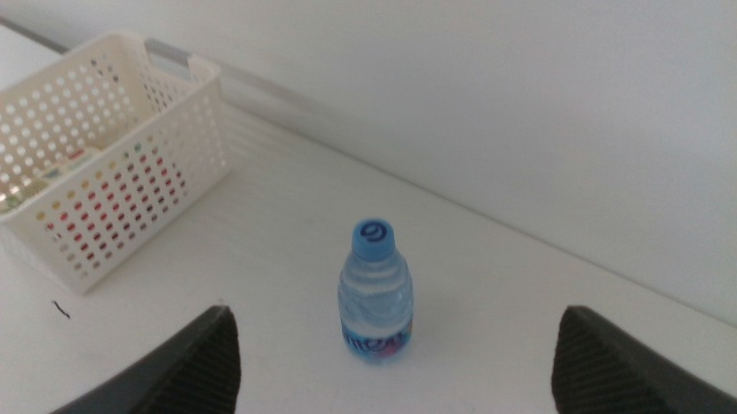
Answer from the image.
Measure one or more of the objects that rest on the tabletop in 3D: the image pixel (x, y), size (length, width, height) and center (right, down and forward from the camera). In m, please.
1. blue plastic water bottle: [374, 290]; [0.061, 0.033, 0.168]; [0.006, 0.081, 0.429] m

